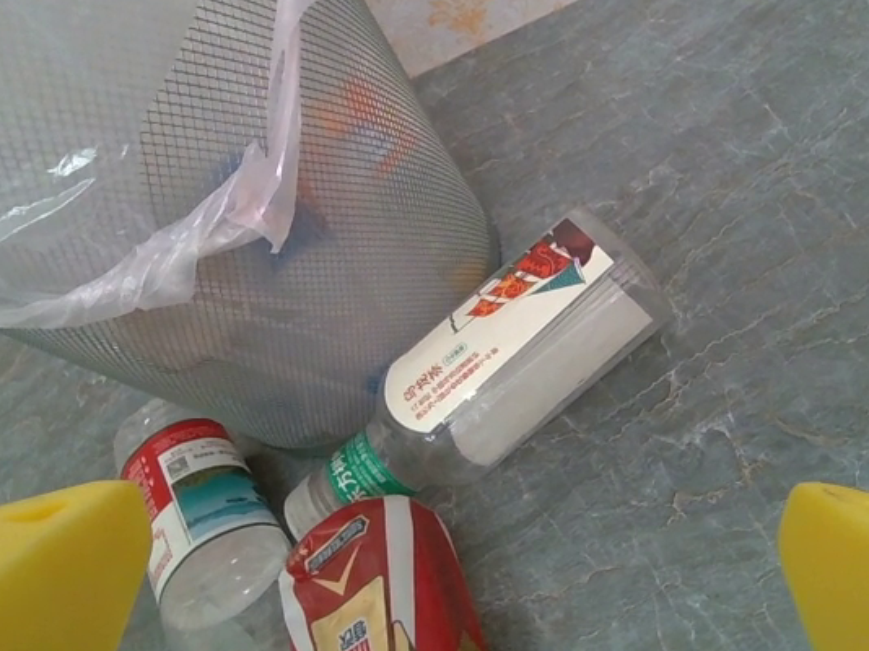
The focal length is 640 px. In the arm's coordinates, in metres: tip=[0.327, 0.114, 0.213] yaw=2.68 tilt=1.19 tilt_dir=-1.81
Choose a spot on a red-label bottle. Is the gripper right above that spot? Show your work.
Red-label bottle: pixel (371, 591)
Spot straight below the gripper: below the image
Offset right in the image ≈ -0.111 m
Offset up in the image ≈ 0.025 m
Image right, in the arm's axes = (cos(yaw), sin(yaw)) = (cos(2.68), sin(2.68)) = (-0.895, 0.445)
Image up, in the arm's axes = (-sin(yaw), cos(yaw)) = (-0.445, -0.895)
Move = offset right · image right + offset up · image up = -0.111 · (-0.895, 0.445) + 0.025 · (-0.445, -0.895) = (0.088, -0.072) m
New position = tip + move = (0.327, 0.114) + (0.088, -0.072) = (0.415, 0.042) m
Length of the move = √(0.088² + (-0.072)²) = 0.114 m
Lined up (within 0.02 m)? 0.114 ≥ 0.02, so no
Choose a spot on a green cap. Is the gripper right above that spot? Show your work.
Green cap: pixel (363, 467)
Spot straight below the gripper: below the image
Offset right in the image ≈ -0.132 m
Offset up in the image ≈ 0.083 m
Image right, in the arm's axes = (cos(yaw), sin(yaw)) = (cos(2.68), sin(2.68)) = (-0.895, 0.445)
Image up, in the arm's axes = (-sin(yaw), cos(yaw)) = (-0.445, -0.895)
Move = offset right · image right + offset up · image up = -0.132 · (-0.895, 0.445) + 0.083 · (-0.445, -0.895) = (0.081, -0.133) m
New position = tip + move = (0.327, 0.114) + (0.081, -0.133) = (0.408, -0.019) m
Length of the move = √(0.081² + (-0.133)²) = 0.156 m
Lined up (within 0.02 m)? 0.156 ≥ 0.02, so no
